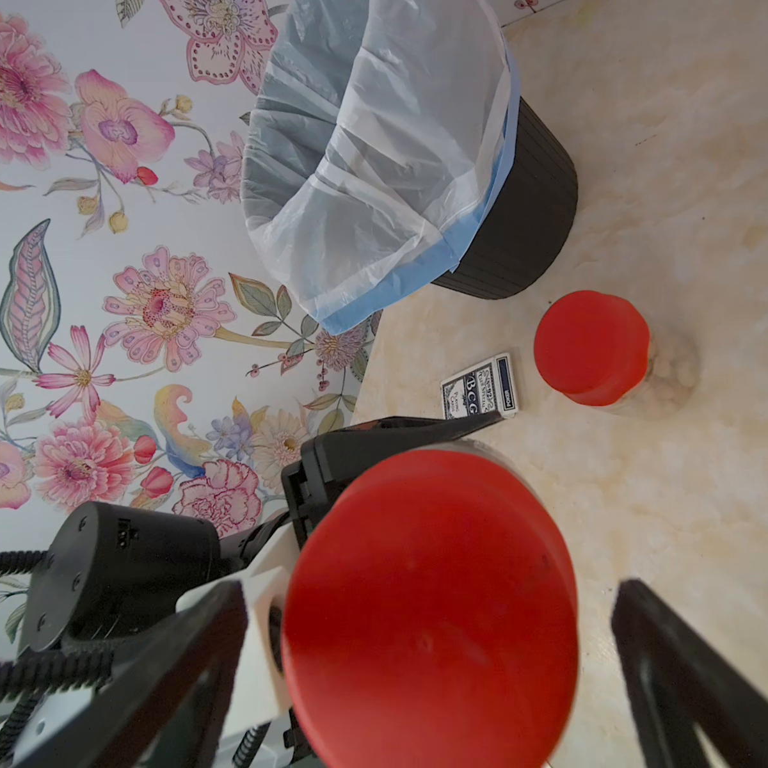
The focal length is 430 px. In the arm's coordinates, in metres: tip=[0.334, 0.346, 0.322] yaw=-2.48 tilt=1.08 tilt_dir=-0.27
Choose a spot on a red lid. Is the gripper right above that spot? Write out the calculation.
Red lid: at (427, 600)
Where the gripper would land: (430, 613)
Gap right in the image ≈ 0.004 m
Gap up in the image ≈ 0.004 m
Image right, in the arm's axes = (cos(yaw), sin(yaw)) = (cos(-2.48), sin(-2.48)) = (-0.789, -0.614)
Image up, in the arm's axes = (-sin(yaw), cos(yaw)) = (0.614, -0.789)
Move = gap right · image right + gap up · image up = 0.004 · (-0.789, -0.614) + 0.004 · (0.614, -0.789) = (-0.001, -0.006) m
Target = tip + move = (0.334, 0.346) + (-0.001, -0.006) = (0.333, 0.340) m
Distance to move = √((-0.001)² + (-0.006)²) = 0.006 m
Lined up (within 0.02 m)? 0.006 < 0.02, so yes
